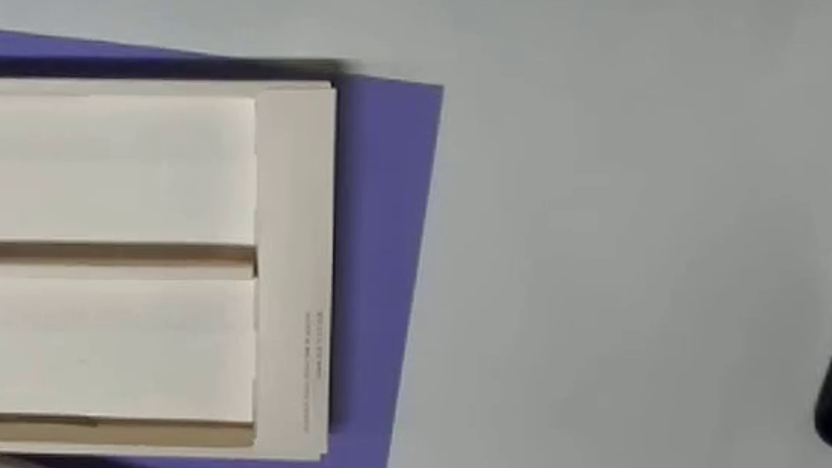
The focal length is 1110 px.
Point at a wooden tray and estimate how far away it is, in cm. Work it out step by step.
Position in the image: (86, 318)
Edge pixels: (24, 450), (29, 79)
Span in the image = √((29 − 24)² + (450 − 79)²) = 371 px
Real span ≈ 18.2 cm
Distance from the camera = focal length × real span / span in the image = 1110 × 18.2 / 371 = 54.5 cm
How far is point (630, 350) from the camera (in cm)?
56.5
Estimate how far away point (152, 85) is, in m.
0.504
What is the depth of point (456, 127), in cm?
52.6
